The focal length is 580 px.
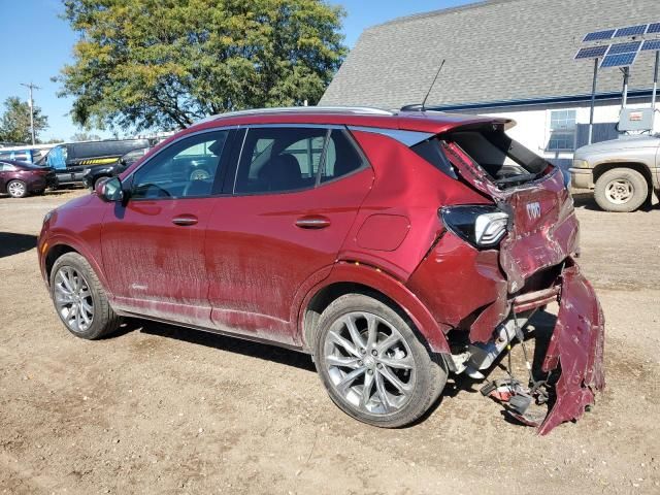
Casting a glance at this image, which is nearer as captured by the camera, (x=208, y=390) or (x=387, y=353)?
(x=387, y=353)

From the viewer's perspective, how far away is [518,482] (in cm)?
283

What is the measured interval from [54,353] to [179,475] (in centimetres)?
228

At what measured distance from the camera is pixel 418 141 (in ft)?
10.6

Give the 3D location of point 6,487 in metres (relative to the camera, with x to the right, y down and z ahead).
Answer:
(-1.66, 1.23, 2.97)

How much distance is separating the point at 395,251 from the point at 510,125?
1565 millimetres

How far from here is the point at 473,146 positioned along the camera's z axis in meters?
3.55

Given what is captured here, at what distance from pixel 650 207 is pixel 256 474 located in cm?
1124

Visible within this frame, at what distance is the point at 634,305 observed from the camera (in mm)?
5398

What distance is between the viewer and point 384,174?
3.23m

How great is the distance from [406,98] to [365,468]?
19.1 m

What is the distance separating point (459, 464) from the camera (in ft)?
9.84

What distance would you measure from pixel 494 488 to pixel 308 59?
1174 inches

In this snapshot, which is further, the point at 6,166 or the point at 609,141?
the point at 6,166

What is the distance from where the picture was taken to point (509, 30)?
20.5 meters

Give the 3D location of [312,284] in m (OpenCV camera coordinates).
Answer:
(-0.10, 0.22, 3.41)

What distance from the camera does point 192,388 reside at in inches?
157

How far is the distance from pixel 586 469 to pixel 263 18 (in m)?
28.2

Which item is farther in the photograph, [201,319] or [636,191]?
[636,191]

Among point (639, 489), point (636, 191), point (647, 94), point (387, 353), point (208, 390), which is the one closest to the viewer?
point (639, 489)

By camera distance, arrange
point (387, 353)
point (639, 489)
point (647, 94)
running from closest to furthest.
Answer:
1. point (639, 489)
2. point (387, 353)
3. point (647, 94)

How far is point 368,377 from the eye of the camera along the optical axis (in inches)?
133

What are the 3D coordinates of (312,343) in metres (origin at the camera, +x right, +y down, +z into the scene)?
(-0.11, 0.60, 3.59)
